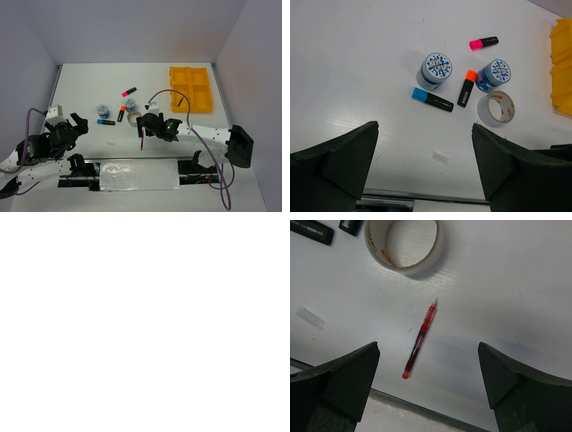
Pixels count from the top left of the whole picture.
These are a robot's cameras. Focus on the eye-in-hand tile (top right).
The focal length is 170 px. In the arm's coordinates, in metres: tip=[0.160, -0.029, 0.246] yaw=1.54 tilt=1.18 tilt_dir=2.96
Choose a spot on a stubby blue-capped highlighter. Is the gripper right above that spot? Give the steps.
Stubby blue-capped highlighter: at (432, 99)
Where the gripper would land: (390, 144)
Gap right in the picture ≈ 0.087 m
Gap up in the picture ≈ 0.104 m
Picture right, in the arm's axes = (cos(yaw), sin(yaw)) = (cos(1.54), sin(1.54)) = (0.031, 1.000)
Picture up, in the arm's axes = (-sin(yaw), cos(yaw)) = (-1.000, 0.031)
Move = gap right × picture right + gap up × picture up = 0.087 × (0.031, 1.000) + 0.104 × (-1.000, 0.031) = (-0.101, 0.090) m
Goal = tip + move = (0.160, -0.029) + (-0.101, 0.090) = (0.059, 0.061) m
Distance to move = √((-0.101)² + 0.090²) = 0.135 m
Lined up (within 0.02 m)? 0.135 ≥ 0.02, so no
